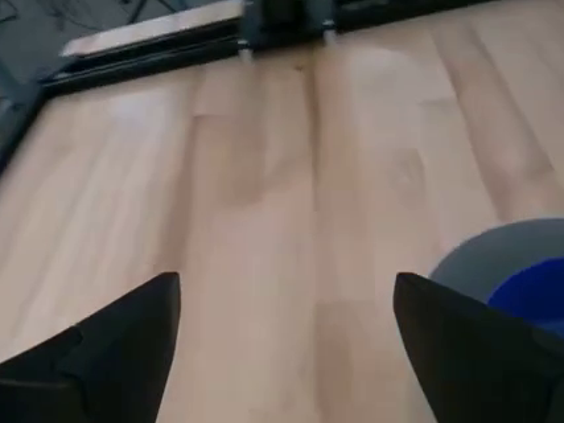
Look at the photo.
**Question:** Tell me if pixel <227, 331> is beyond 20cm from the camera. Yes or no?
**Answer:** yes

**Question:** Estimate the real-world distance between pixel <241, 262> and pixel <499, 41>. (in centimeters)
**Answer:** I get 37cm.

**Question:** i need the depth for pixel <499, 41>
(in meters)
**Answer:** Depth: 0.48m.

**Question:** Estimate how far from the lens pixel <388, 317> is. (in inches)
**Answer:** The depth is 12in.

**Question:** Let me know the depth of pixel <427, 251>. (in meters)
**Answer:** That's 0.32m.

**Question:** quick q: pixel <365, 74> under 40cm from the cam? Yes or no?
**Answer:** no

